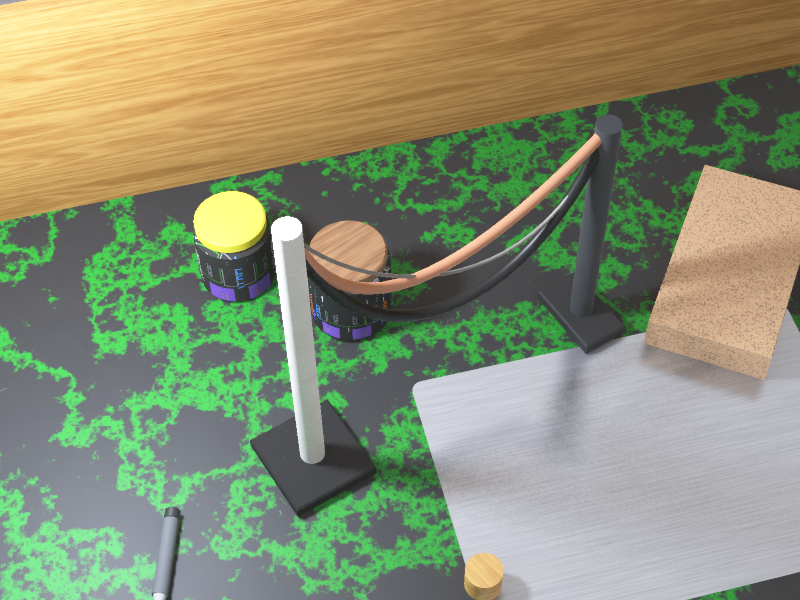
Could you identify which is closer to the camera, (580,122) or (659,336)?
(659,336)

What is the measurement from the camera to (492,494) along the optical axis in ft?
4.832

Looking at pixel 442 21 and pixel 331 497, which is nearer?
pixel 331 497

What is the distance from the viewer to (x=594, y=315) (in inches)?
62.46

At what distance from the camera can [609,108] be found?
1.792 m

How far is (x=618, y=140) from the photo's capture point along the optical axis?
4.480 feet

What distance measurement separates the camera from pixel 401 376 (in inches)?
61.41

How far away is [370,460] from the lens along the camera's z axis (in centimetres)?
148.2

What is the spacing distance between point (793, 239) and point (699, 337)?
17.7cm

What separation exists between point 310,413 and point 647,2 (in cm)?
64.7

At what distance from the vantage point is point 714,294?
156.7 cm

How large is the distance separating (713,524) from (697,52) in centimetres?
61.5

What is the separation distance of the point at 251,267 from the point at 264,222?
0.172 feet

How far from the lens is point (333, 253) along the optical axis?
4.996 ft

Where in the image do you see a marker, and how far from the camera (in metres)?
(166, 553), 1.421 metres

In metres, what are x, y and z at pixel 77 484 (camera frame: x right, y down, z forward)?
(-0.329, 0.188, 1.485)

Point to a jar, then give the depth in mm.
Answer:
[234,246], 1543 mm

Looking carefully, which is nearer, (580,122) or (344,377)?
(344,377)

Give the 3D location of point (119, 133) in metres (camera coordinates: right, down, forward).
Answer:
(-0.314, -0.187, 1.632)
